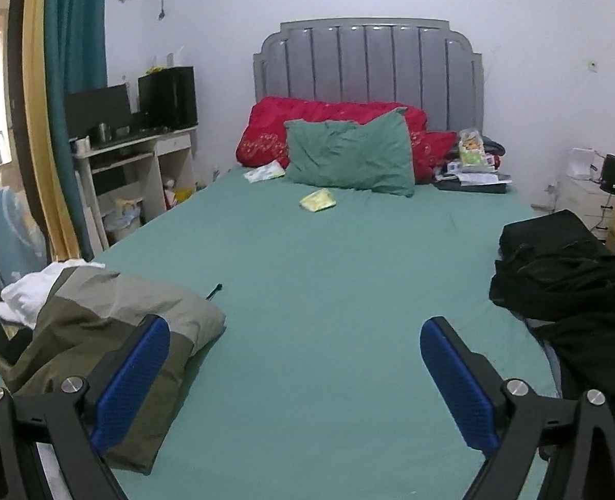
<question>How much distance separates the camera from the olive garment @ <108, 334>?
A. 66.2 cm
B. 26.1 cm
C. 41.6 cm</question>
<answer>C. 41.6 cm</answer>
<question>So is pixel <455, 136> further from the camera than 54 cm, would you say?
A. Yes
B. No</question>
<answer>A. Yes</answer>
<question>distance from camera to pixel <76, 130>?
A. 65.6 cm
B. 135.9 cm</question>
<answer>B. 135.9 cm</answer>
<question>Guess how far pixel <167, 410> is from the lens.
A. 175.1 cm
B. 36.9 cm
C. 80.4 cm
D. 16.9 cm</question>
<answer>B. 36.9 cm</answer>
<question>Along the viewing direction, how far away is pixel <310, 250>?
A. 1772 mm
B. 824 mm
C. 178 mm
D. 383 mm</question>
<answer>B. 824 mm</answer>
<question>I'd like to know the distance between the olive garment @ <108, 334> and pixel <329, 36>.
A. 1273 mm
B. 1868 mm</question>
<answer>B. 1868 mm</answer>
